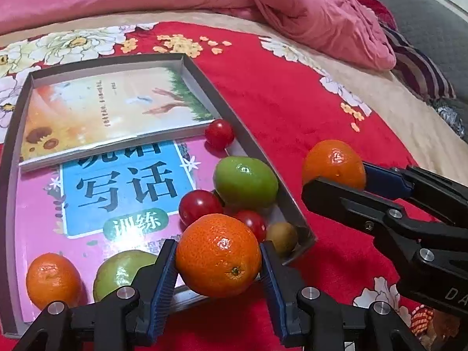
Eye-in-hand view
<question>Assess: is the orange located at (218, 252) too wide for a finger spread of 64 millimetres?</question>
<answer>no</answer>
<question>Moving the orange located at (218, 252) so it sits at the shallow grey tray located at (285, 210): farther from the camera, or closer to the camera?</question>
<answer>farther</answer>
